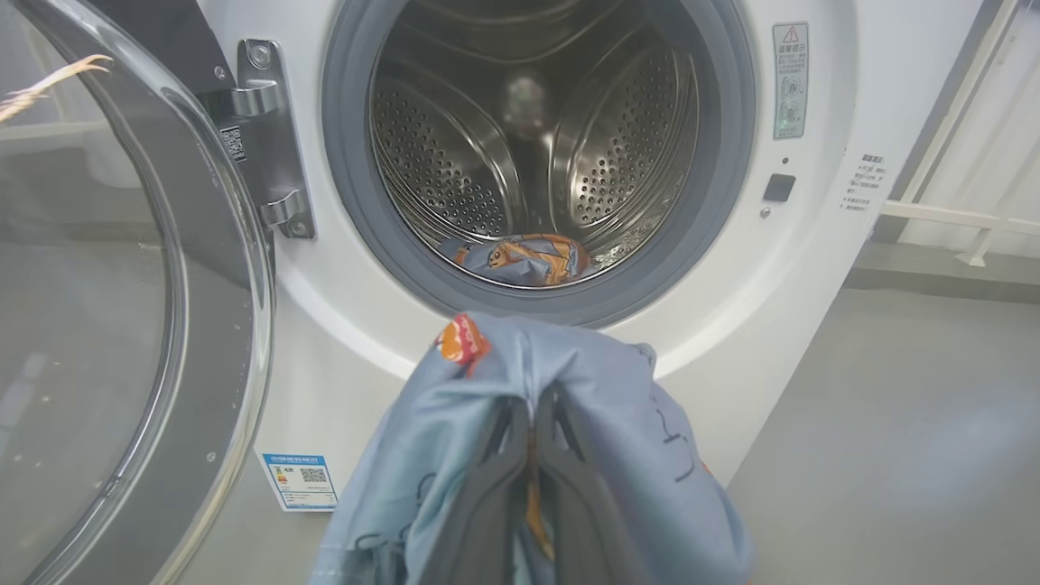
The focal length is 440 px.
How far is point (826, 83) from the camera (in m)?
0.328
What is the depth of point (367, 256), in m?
0.375
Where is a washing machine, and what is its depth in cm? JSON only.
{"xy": [286, 145], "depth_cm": 31.5}
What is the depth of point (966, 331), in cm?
113.4
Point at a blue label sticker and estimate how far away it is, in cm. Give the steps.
Pixel: (298, 472)
Edges: (272, 482), (331, 482)
Span in the image = 331 - 272 = 59 px
Actual span ≈ 6.6 cm
Distance from the camera = focal length * actual span / span in the image = 440 * 6.6 / 59 = 49.2 cm
